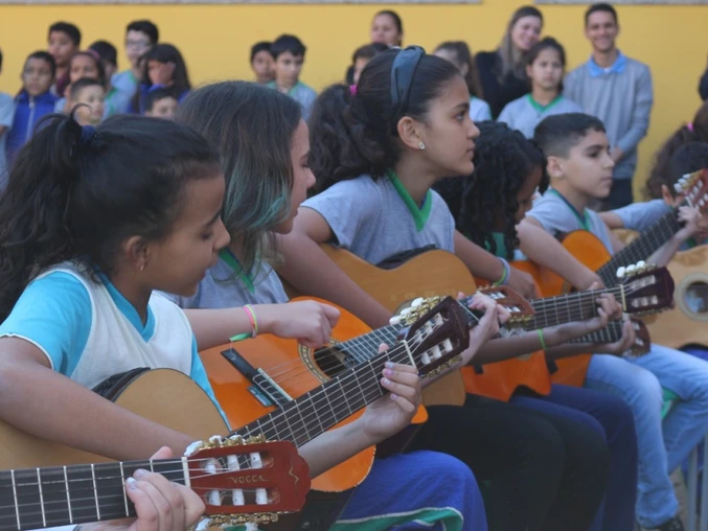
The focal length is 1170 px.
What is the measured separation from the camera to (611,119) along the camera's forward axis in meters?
8.17

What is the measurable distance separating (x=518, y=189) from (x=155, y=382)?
231 cm

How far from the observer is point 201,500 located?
1.93 meters

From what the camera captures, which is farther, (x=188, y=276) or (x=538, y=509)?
(x=538, y=509)

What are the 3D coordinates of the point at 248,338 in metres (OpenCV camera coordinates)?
(-0.26, 0.18, 2.90)

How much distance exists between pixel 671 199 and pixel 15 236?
385cm

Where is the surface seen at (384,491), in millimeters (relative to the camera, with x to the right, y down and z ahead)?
(75, 563, 2917)

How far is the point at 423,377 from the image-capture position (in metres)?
2.85

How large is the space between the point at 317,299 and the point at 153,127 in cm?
110

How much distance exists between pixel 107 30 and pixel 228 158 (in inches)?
296

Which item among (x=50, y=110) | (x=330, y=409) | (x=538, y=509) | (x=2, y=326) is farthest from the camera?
(x=50, y=110)

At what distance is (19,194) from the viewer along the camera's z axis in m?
2.28

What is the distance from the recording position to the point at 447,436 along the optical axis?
3.44 metres

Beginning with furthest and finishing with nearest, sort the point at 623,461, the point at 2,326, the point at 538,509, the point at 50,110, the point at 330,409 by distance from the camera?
the point at 50,110, the point at 623,461, the point at 538,509, the point at 330,409, the point at 2,326

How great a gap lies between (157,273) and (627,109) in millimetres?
6392

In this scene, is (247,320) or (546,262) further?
(546,262)

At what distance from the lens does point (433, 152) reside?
3.76 m

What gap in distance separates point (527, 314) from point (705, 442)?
176 centimetres

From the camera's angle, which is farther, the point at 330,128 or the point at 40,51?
the point at 40,51

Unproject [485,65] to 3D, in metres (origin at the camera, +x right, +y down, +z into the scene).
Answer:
(0.92, -1.39, 8.15)

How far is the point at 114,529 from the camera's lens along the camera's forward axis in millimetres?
1900

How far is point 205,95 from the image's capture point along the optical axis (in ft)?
10.2

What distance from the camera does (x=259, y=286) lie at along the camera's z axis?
3157mm
